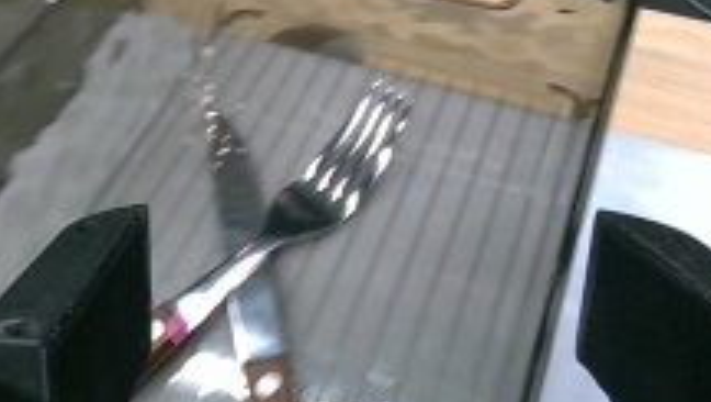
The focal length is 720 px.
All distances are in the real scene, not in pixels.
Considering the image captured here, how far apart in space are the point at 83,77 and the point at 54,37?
2.1 cm

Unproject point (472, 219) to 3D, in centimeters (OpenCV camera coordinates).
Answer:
(3.8, 0.6, 24.5)

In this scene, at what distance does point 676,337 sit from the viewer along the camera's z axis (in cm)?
8.4

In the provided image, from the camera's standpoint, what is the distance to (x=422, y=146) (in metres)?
0.262

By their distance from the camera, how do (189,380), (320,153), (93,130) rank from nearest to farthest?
1. (189,380)
2. (93,130)
3. (320,153)

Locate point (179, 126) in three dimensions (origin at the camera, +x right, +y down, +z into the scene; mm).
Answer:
(-67, -28, 267)

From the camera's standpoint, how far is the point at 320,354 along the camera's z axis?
21.6 cm

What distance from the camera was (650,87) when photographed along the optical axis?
301 mm

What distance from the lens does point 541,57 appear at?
0.877ft

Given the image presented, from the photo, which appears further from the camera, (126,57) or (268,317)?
(126,57)

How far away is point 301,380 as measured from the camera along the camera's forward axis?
8.31 inches

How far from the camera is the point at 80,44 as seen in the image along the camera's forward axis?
0.217m

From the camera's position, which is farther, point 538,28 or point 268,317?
point 538,28

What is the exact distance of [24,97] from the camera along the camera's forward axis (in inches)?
7.83

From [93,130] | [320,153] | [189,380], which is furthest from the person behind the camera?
[320,153]

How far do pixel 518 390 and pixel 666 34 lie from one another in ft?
0.613

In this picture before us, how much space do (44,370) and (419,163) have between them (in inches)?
7.97

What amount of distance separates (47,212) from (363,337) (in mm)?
109

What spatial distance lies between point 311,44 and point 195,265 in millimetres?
110

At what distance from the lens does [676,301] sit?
8.4cm

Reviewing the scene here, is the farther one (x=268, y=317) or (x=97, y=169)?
(x=97, y=169)

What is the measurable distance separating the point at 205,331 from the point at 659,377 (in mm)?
158

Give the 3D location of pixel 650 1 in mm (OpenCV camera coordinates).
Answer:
(530, -362, 1343)
